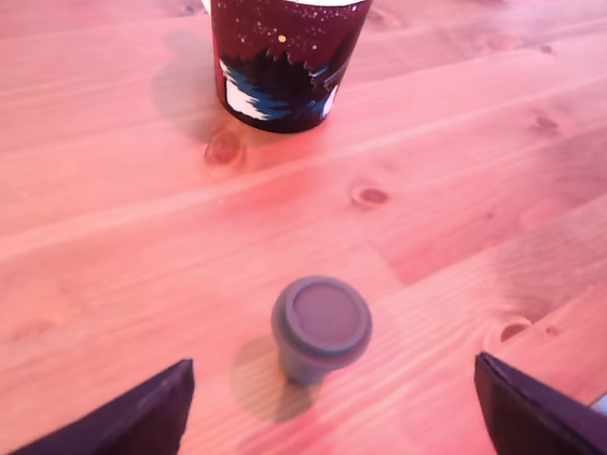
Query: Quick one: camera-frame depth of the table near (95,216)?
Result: Roughly 22.2 cm.
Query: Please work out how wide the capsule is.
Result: Something like 3.5 cm.
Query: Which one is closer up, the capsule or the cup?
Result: The nearer one is the capsule.
